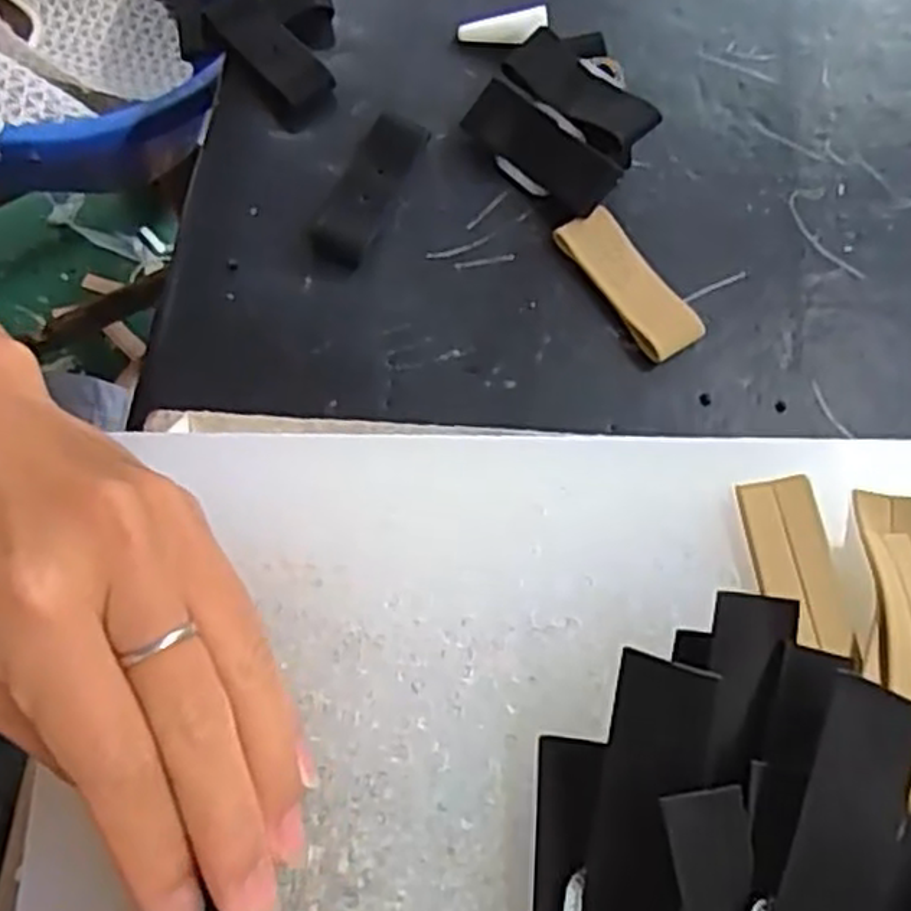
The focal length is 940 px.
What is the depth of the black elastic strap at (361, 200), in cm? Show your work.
Edges: (409, 120), (326, 262)
True size ≈ 5.9 cm
Size in pixels = √((409 − 326)² + (262 − 120)²) = 164 px
Depth = focal length × true size / size in pixels = 940 × 5.9 / 164 = 33.8 cm
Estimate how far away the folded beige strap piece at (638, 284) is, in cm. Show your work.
Edges: (578, 218), (684, 351)
True size ≈ 5.9 cm
Size in pixels = √((684 − 578)² + (351 − 218)²) = 170 px
Depth = focal length × true size / size in pixels = 940 × 5.9 / 170 = 32.6 cm
